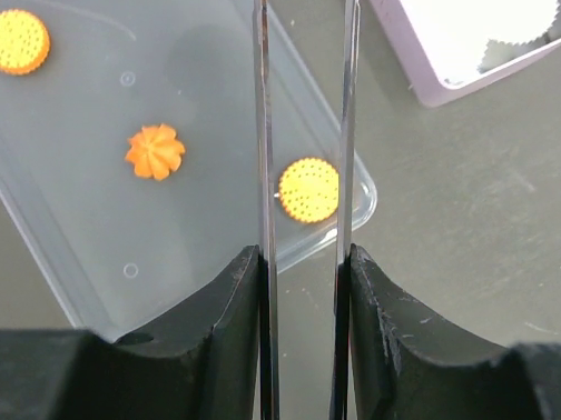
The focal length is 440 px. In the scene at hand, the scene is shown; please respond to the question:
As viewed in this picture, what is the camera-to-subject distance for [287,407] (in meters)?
0.33

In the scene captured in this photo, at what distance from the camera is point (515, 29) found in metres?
0.30

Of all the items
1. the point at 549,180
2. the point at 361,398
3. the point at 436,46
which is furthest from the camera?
the point at 549,180

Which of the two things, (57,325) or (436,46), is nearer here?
(436,46)

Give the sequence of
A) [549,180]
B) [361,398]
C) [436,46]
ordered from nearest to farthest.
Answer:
[361,398] → [436,46] → [549,180]

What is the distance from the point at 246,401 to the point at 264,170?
0.774ft

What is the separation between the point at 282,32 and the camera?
13.34 inches

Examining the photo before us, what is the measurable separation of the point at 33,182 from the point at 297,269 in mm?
216

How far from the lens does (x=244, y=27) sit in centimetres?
34.0

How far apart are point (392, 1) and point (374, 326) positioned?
0.28m

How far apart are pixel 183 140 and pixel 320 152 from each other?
4.20 inches

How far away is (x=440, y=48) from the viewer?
0.31 m

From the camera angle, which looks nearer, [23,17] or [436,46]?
[436,46]

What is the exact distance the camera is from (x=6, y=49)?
1.093ft

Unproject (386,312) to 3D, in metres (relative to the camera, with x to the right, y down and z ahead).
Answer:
(0.022, 0.021, 0.088)

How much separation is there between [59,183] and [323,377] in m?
0.25

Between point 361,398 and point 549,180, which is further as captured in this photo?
point 549,180

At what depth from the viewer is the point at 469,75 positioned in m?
0.30

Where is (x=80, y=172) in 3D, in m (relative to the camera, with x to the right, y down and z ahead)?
(-0.155, -0.029, 0.344)

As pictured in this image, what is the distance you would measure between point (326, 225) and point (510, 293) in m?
0.15

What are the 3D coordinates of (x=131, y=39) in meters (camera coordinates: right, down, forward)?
(-0.117, -0.135, 0.344)

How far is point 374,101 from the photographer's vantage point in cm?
33.6

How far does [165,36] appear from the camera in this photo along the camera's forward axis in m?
0.34
